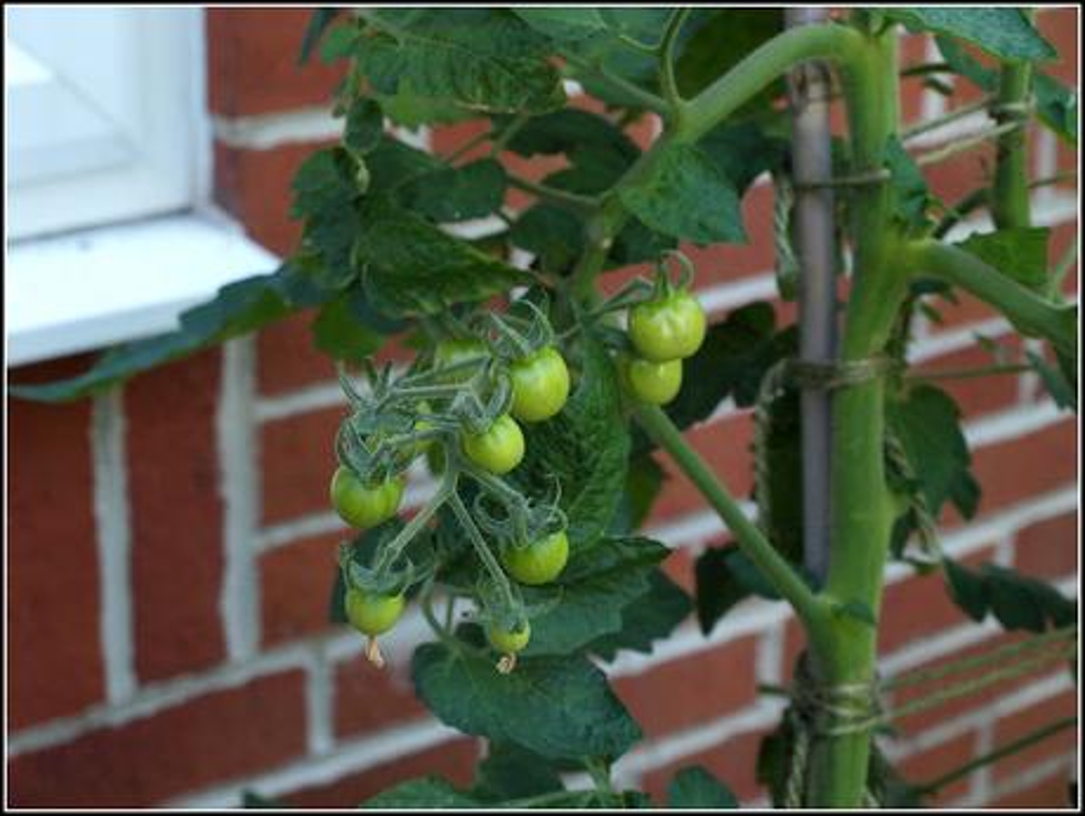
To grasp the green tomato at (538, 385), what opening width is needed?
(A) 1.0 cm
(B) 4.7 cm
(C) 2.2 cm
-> C
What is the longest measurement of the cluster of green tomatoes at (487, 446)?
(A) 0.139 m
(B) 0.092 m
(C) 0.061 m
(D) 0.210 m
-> A
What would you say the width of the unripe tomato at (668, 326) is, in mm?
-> 24 mm
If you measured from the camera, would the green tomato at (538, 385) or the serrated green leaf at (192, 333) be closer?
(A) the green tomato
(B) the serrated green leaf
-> A
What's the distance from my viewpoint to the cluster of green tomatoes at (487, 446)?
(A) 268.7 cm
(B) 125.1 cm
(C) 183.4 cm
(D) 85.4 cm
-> D
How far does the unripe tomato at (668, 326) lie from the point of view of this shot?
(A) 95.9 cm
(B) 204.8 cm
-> A
